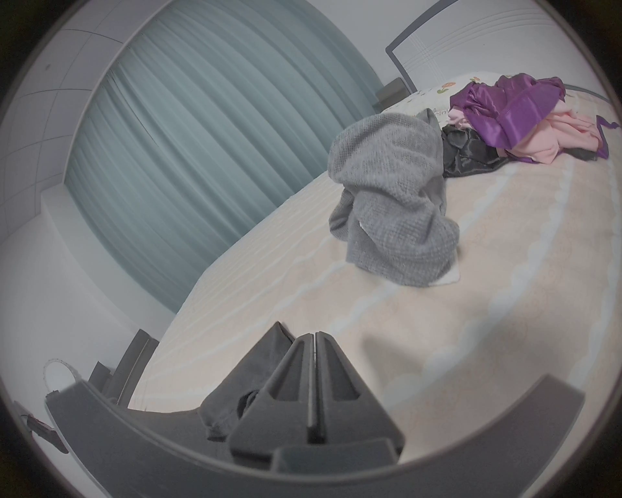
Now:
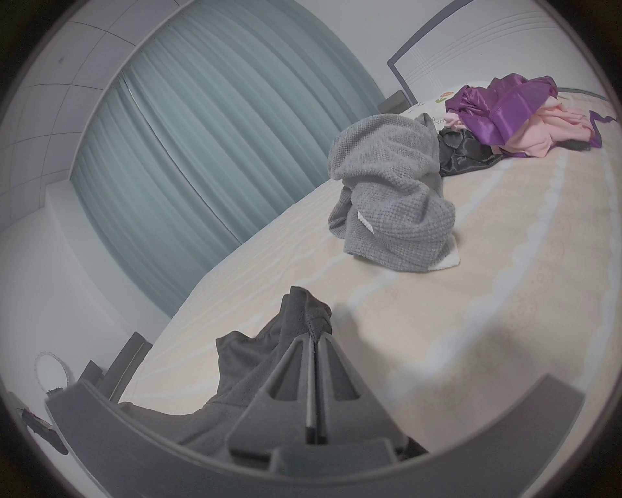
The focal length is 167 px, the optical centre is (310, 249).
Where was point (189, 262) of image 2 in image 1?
[189, 257]
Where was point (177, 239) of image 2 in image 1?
[176, 234]
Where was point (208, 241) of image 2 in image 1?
[207, 235]
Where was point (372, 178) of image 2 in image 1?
[375, 190]
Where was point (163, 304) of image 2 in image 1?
[166, 300]
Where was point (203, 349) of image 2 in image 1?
[211, 351]
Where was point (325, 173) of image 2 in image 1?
[323, 164]
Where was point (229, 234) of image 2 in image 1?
[228, 227]
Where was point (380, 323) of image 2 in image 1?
[381, 336]
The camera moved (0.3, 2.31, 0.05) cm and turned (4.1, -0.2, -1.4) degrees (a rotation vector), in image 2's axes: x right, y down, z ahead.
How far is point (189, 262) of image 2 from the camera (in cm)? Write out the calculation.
In image 1: (189, 257)
Lens distortion: too large to triangulate
Depth ≈ 146.6 cm
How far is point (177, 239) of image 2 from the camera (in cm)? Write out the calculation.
In image 1: (176, 234)
Lens distortion: too large to triangulate
Depth ≈ 135.6 cm
